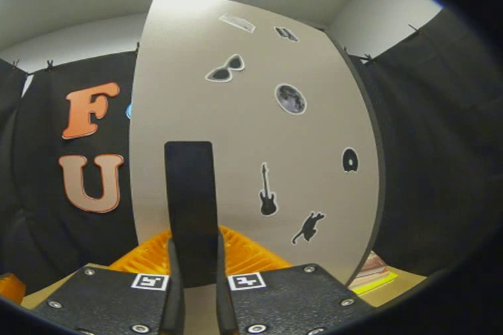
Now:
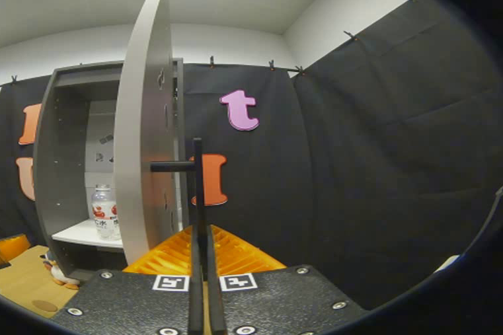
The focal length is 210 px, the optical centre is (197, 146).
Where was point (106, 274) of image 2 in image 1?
on the gripper
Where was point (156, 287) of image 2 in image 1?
on the gripper
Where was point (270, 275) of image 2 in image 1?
on the gripper
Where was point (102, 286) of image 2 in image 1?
on the gripper
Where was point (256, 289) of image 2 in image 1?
on the gripper
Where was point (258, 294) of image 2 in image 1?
on the gripper
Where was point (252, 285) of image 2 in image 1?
on the gripper
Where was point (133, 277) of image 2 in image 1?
on the gripper
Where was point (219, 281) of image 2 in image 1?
on the gripper
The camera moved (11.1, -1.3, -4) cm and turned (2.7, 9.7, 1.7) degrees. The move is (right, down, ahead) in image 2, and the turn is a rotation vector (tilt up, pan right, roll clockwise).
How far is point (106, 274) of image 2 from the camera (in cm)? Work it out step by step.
In image 1: it moves with the camera, so can't triangulate
Depth ≈ 6.3 cm
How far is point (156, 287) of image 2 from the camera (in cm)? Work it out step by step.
In image 1: it moves with the camera, so can't triangulate
Depth ≈ 5.9 cm
